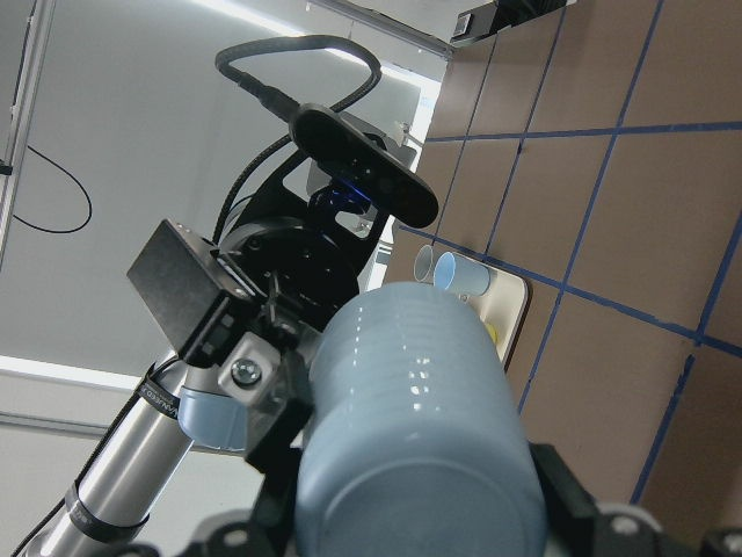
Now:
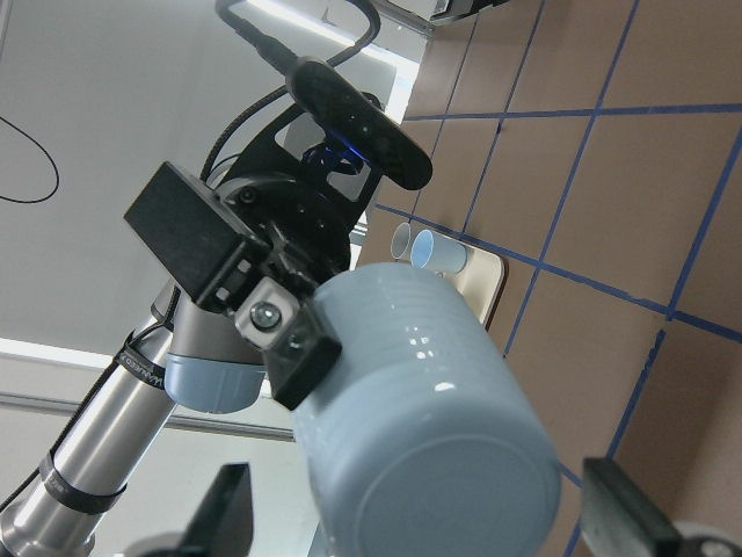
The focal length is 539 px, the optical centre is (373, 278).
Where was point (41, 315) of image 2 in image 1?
[77, 340]
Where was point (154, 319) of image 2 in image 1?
[172, 356]
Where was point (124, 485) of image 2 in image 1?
[147, 516]
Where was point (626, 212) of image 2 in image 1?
[650, 233]
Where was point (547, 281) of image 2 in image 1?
[572, 304]
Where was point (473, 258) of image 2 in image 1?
[496, 280]
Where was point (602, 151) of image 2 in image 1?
[624, 171]
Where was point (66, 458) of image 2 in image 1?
[90, 489]
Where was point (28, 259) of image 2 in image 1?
[65, 287]
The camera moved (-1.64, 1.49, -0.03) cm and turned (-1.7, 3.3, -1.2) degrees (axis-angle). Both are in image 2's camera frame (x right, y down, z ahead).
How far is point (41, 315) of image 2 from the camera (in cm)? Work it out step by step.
Match in image 1: (77, 340)
Lens distortion: small
Without the rotation = (77, 340) rotated by (1.7, -3.3, 1.2) degrees = (35, 319)
Shift in x = 35 - 41 = -6 px, too small to triangulate
Depth ≈ 169.4 cm
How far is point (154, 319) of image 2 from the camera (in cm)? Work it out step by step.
Match in image 1: (172, 356)
Lens distortion: small
Without the rotation = (172, 356) rotated by (1.7, -3.3, 1.2) degrees = (135, 337)
Shift in x = 135 - 154 = -19 px
Pixels from centre = 135 - 373 = -238 px
Depth = (focal length * move right - pixels from centre * move ahead) / shift = (539 * (-1.64) - (-238) * (-0.03)) / (-19) = (-883.96 - 7.14) / (-19) = -891.1 / (-19) = 46.9 cm
